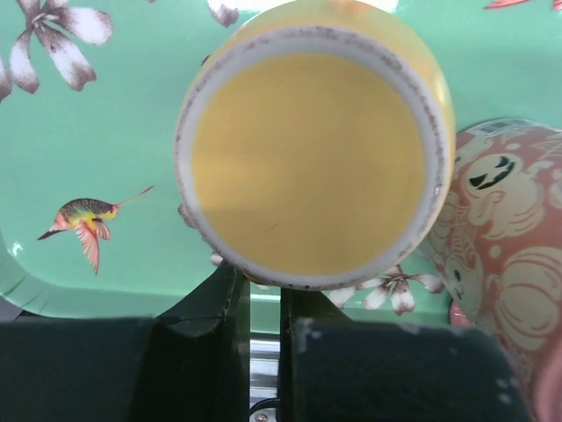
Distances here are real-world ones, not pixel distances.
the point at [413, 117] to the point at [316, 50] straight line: 2.2 cm
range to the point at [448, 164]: 7.0 cm
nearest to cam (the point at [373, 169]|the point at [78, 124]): the point at [373, 169]
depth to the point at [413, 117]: 6.5 cm
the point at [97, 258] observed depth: 21.1 cm
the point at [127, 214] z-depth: 19.7 cm
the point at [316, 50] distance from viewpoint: 6.2 cm
